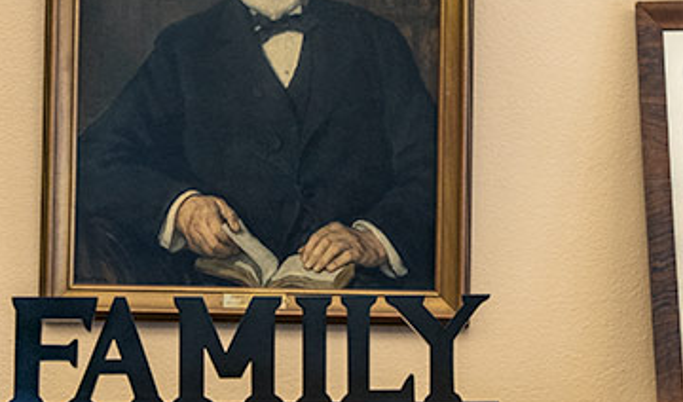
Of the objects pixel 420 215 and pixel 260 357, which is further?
pixel 420 215

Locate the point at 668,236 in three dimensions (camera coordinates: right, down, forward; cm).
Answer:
(47, 5, 230)

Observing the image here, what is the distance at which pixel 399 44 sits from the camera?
7.66 ft

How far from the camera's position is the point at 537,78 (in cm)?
238

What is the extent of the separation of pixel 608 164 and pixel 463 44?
11.2 inches

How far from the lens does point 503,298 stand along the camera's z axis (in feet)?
7.60

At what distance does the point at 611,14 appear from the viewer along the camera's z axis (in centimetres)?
240

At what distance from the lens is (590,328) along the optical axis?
2320 mm

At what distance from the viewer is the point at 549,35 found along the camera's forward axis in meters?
2.40

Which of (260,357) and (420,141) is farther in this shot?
(420,141)

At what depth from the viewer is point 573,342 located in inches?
91.2

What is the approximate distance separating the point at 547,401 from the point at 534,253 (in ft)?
0.72

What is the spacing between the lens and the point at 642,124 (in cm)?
234

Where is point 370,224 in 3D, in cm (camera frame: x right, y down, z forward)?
(4, 3, 229)

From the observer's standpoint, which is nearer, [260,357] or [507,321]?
[260,357]

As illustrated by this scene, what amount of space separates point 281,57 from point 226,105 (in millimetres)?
109

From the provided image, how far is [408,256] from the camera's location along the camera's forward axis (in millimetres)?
2282

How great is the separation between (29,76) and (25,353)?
554mm

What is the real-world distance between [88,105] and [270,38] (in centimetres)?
29

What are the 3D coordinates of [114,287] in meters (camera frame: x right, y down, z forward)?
(-0.33, 0.12, 2.24)

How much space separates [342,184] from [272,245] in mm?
137
